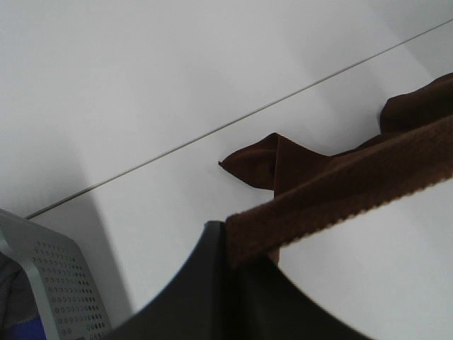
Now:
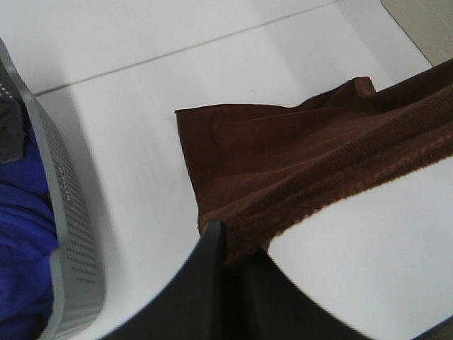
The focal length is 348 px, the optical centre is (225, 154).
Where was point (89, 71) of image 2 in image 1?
[113, 169]
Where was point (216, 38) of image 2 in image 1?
[257, 111]
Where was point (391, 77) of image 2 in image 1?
out of view
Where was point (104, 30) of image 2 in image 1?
[127, 114]
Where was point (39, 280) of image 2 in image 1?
out of view
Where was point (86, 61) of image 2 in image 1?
[109, 157]
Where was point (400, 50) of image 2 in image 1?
out of view
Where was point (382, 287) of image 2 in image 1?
out of view
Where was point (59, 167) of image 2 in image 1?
out of view
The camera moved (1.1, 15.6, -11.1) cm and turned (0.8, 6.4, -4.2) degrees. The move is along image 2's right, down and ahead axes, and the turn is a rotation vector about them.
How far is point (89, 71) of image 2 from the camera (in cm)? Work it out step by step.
Match in image 1: (113, 169)
Lens distortion: small
Corrected for the turn = (113, 169) rotated by (-0.8, -6.4, 4.2) degrees = (67, 165)
Parallax in y = 165 - 71 = 94 px
Pixels from centre = 165 - 154 = 11 px
Depth = (focal length * move down - pixels from centre * move ahead) / parallax = (348 * 15.6 - 11 * (-11.1)) / 94 = (5428.8 - (-122.1)) / 94 = 5550.9 / 94 = 59.1 cm
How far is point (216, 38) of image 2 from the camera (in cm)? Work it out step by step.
Match in image 1: (257, 111)
Lens distortion: small
Corrected for the turn = (257, 111) rotated by (-0.8, -6.4, 4.2) degrees = (221, 117)
Parallax in y = 117 - 38 = 79 px
Pixels from centre = 117 - 154 = -37 px
Depth = (focal length * move down - pixels from centre * move ahead) / parallax = (348 * 15.6 - (-37) * (-11.1)) / 79 = (5428.8 - 410.7) / 79 = 5018.1 / 79 = 63.5 cm
